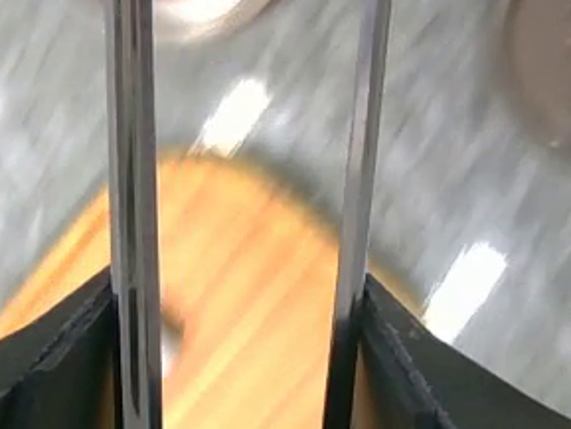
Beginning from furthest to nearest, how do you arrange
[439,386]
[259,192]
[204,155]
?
[204,155] > [259,192] > [439,386]

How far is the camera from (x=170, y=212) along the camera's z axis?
37.2 centimetres

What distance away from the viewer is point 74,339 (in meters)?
0.105

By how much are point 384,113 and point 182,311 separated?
0.139 m

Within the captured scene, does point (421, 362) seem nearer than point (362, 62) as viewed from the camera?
Yes

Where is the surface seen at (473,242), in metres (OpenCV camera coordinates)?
(0.091, 0.013, 0.376)

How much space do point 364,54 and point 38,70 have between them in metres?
0.161

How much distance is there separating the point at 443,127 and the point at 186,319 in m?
0.157

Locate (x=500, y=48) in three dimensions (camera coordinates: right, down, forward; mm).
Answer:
(97, -75, 348)

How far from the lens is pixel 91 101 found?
381mm

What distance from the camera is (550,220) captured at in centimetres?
37.0

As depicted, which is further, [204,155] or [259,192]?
[204,155]

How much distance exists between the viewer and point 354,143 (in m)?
0.370

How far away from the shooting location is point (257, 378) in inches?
15.42

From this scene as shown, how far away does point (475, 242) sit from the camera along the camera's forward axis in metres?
0.376

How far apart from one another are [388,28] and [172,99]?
0.109m

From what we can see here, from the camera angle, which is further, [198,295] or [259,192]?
[198,295]

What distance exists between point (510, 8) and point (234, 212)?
0.511 feet

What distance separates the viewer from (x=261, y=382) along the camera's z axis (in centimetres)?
39.2

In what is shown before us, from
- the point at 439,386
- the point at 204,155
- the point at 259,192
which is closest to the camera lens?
the point at 439,386

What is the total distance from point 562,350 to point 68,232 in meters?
0.247

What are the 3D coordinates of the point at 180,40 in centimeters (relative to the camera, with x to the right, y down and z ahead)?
(-5.1, -8.4, 37.0)

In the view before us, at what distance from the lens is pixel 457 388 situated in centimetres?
8.9
